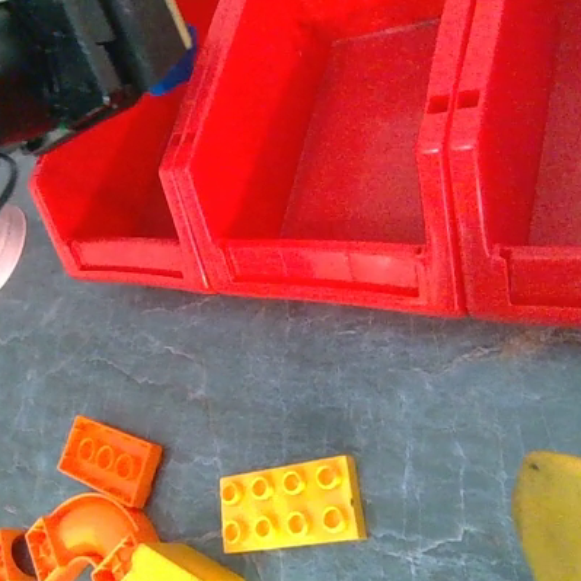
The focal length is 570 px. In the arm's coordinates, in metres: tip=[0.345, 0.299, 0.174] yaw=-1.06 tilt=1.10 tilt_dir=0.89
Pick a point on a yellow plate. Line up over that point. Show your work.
Yellow plate: pixel (291, 503)
Going straight down, the gripper lands at: (482, 539)
Gap right in the picture ≈ -0.070 m
Gap up in the picture ≈ 0.016 m
Picture right, in the arm's axes = (cos(yaw), sin(yaw)) = (cos(-1.06), sin(-1.06)) = (0.489, -0.872)
Picture up, in the arm's axes = (-sin(yaw), cos(yaw)) = (0.872, 0.489)
Move = gap right × picture right + gap up × picture up = -0.070 × (0.489, -0.872) + 0.016 × (0.872, 0.489) = (-0.020, 0.069) m
Target = tip + move = (0.345, 0.299) + (-0.020, 0.069) = (0.325, 0.368) m
Distance to move = √((-0.020)² + 0.069²) = 0.072 m
Lined up already (within 0.02 m)? 0.072 ≥ 0.02, so no
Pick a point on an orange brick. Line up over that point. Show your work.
Orange brick: pixel (108, 459)
Going straight down, the gripper lands at: (482, 539)
Gap right in the picture ≈ -0.182 m
Gap up in the picture ≈ 0.047 m
Picture right, in the arm's axes = (cos(yaw), sin(yaw)) = (cos(-1.06), sin(-1.06)) = (0.489, -0.872)
Picture up, in the arm's axes = (-sin(yaw), cos(yaw)) = (0.872, 0.489)
Move = gap right × picture right + gap up × picture up = -0.182 × (0.489, -0.872) + 0.047 × (0.872, 0.489) = (-0.048, 0.182) m
Target = tip + move = (0.345, 0.299) + (-0.048, 0.182) = (0.297, 0.481) m
Distance to move = √((-0.048)² + 0.182²) = 0.188 m
Lined up already (within 0.02 m)? 0.188 ≥ 0.02, so no
